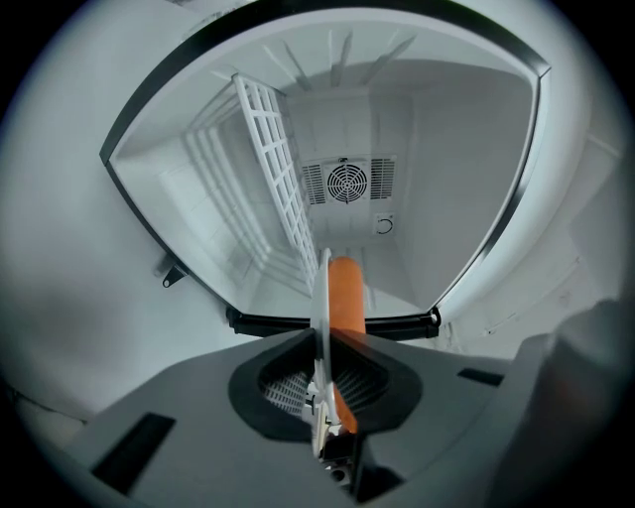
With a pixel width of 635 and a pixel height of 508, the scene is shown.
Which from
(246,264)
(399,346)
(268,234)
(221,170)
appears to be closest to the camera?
(399,346)

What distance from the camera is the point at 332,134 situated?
0.24 metres

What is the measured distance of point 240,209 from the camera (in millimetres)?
341

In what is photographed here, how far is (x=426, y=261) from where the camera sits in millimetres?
263

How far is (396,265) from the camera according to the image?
1.165 feet

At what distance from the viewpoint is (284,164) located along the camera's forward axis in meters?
0.19

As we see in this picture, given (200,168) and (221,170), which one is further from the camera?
(221,170)

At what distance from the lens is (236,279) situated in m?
0.33

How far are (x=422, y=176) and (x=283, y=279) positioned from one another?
395 mm

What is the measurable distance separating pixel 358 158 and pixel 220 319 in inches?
19.40

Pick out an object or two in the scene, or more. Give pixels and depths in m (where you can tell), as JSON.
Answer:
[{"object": "white wire shelf", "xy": [278, 168]}, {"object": "round fan grille", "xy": [345, 183], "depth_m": 0.310}]

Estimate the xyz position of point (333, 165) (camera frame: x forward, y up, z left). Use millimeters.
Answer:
(285, 189, -29)

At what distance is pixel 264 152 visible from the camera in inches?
5.07

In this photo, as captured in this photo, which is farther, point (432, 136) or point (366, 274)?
point (366, 274)

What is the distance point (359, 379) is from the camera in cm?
6.8

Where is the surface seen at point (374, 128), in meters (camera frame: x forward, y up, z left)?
(0.224, 0.241, -0.103)

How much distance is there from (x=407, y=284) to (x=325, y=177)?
1.001 feet

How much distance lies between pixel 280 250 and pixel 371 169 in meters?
0.34
